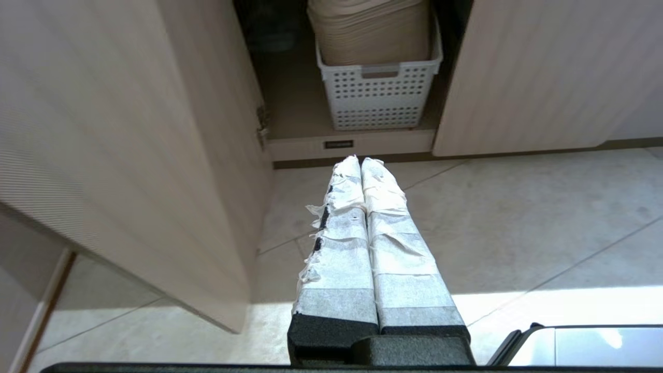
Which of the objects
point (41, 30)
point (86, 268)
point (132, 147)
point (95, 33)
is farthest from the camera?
point (86, 268)

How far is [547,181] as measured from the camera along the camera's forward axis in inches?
32.00

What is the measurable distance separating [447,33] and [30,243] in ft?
3.35

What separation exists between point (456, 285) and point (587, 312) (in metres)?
0.25

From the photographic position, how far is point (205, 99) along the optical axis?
0.47 meters

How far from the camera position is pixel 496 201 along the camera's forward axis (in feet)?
2.61

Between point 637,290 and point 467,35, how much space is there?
1.981 feet

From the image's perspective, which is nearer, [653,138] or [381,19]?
[381,19]

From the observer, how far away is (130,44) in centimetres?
32.3

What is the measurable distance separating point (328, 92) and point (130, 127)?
1.600ft

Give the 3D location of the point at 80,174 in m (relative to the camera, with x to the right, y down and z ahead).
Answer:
(-0.200, -0.014, 0.263)

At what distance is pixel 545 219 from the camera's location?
2.496ft

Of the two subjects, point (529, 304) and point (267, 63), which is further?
point (267, 63)

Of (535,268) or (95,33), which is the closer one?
(95,33)

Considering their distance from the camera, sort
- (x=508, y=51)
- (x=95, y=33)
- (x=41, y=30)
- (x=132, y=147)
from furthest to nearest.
1. (x=508, y=51)
2. (x=132, y=147)
3. (x=95, y=33)
4. (x=41, y=30)

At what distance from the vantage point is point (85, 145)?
0.883 ft

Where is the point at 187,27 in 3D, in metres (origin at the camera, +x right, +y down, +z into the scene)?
(-0.187, -0.211, 0.427)

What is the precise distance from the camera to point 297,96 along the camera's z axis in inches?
36.25

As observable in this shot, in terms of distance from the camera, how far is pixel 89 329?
2.305 ft

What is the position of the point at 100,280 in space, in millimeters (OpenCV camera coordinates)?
(-532, 204, 760)

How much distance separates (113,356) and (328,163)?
0.63 m

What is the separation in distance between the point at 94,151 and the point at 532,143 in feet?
2.79

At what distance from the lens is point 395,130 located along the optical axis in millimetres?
834
